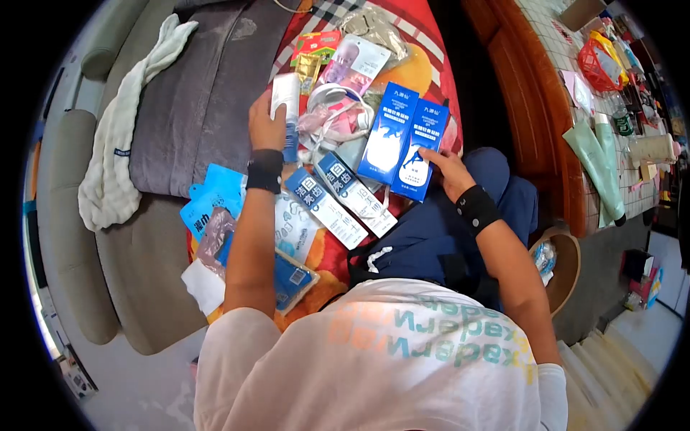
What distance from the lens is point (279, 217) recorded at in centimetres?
43.3

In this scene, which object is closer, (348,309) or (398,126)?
(348,309)

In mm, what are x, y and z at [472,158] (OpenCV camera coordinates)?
(213, -117, 374)

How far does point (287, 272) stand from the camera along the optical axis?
451mm

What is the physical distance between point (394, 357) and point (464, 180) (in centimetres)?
26.9

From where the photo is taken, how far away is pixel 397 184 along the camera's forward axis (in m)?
0.365

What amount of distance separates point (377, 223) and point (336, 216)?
0.247ft

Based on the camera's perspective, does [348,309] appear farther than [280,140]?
No

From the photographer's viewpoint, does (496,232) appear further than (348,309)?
Yes

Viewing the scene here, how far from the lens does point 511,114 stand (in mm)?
555

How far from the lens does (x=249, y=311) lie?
21.0 cm

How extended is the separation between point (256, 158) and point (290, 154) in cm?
9.7

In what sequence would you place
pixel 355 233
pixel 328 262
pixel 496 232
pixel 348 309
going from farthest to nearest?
1. pixel 328 262
2. pixel 355 233
3. pixel 496 232
4. pixel 348 309

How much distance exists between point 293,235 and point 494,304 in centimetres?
40.2

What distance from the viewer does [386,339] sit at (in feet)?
0.567

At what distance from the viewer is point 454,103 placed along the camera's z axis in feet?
1.336

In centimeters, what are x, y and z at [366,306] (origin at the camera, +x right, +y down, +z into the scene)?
(0.5, 8.4, 20.1)

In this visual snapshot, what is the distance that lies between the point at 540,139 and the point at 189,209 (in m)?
0.914

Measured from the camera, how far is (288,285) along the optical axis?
0.456 metres

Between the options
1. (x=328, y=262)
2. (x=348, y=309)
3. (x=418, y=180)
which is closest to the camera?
(x=348, y=309)

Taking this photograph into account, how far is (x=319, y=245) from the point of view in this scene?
0.455 meters

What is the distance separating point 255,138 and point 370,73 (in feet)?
0.864

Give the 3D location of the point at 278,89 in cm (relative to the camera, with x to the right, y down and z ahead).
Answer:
(-15.9, -25.1, 35.2)
